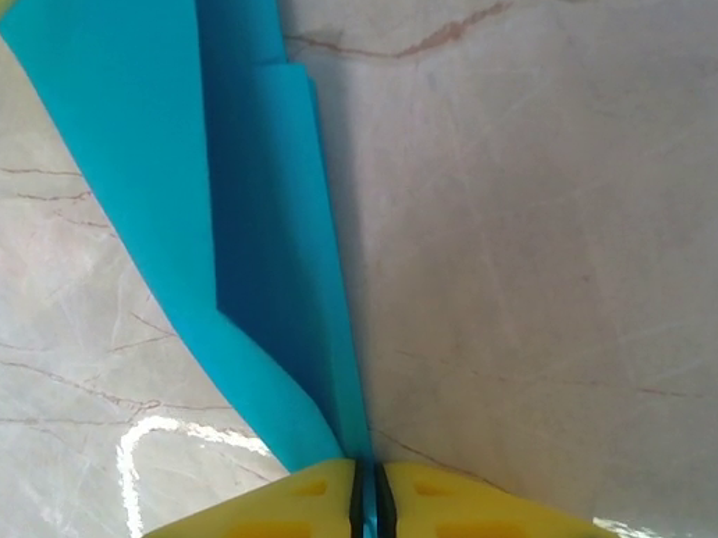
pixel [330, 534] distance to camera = 6.4 centimeters
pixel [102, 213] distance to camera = 8.8 centimeters
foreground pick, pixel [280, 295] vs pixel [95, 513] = pixel [280, 295]
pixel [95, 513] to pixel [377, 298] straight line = 9.5 centimeters
